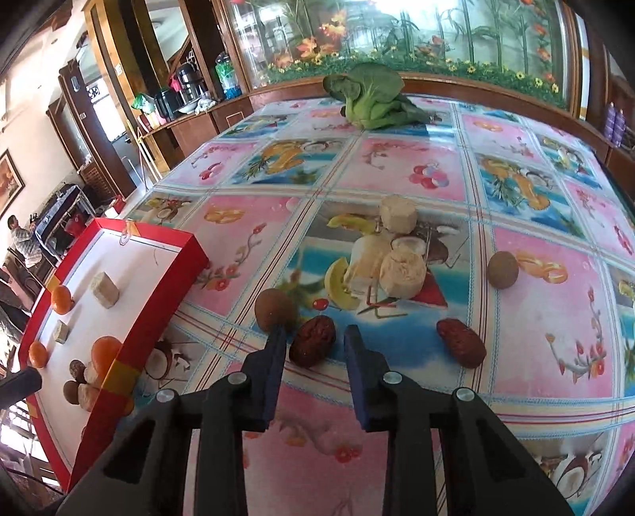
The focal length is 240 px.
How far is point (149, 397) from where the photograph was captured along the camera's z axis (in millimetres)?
119

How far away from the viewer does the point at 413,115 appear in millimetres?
257

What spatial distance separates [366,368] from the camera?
82 millimetres

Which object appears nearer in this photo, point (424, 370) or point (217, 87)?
point (424, 370)

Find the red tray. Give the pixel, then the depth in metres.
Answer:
(166, 293), 0.150 metres

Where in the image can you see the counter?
(528, 277)

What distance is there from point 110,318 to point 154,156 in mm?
2047

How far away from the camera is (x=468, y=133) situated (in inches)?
10.21

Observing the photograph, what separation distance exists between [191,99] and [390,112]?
5.332 ft

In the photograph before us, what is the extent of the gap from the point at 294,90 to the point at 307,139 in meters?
0.991

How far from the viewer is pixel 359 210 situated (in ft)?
0.619

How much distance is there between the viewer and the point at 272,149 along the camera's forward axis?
311 mm

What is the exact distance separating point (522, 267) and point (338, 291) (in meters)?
0.133

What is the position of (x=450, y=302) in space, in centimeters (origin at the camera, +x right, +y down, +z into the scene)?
(7.8, 2.0, 12.5)

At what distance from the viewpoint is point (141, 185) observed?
8.788 ft

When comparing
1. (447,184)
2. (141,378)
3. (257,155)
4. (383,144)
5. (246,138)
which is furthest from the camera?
(246,138)

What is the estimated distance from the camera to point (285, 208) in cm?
21.0

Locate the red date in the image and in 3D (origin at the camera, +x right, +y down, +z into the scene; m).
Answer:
(312,341), at (-0.001, 0.036, 0.116)

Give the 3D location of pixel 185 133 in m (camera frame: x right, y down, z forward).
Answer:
(-0.820, -0.861, 1.226)

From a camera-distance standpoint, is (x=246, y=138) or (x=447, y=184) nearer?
(x=447, y=184)
